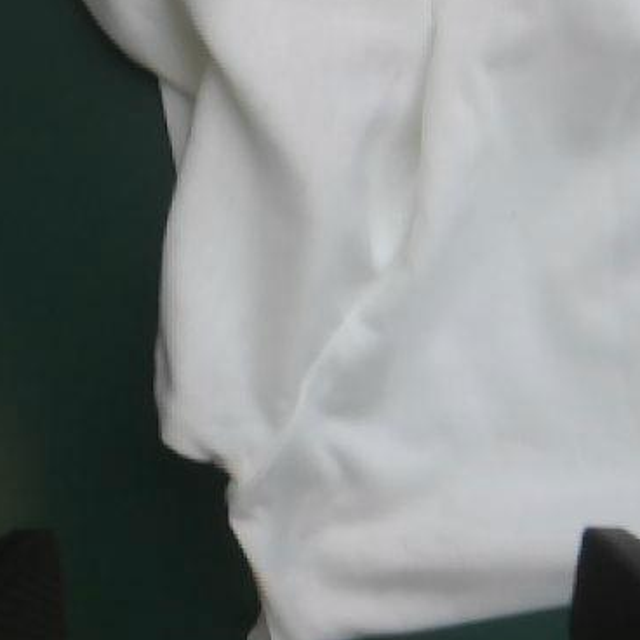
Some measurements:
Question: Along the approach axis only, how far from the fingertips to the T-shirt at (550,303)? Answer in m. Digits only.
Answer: 0.153

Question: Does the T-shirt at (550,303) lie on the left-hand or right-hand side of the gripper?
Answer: right

